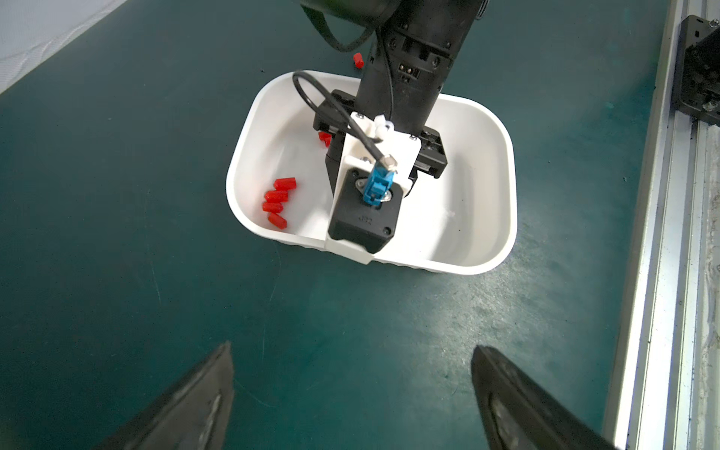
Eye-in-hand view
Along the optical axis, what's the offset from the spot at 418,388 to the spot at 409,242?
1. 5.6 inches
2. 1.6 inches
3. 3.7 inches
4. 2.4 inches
2. 1.6 inches
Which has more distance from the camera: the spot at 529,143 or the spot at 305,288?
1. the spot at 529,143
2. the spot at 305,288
1. the spot at 529,143
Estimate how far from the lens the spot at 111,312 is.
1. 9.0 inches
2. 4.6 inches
1. 9.0 inches
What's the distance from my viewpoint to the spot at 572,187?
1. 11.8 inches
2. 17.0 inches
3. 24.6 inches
1. 11.8 inches
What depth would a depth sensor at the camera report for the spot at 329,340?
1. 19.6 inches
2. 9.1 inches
2. 9.1 inches
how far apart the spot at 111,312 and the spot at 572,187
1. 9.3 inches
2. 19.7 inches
2. 19.7 inches
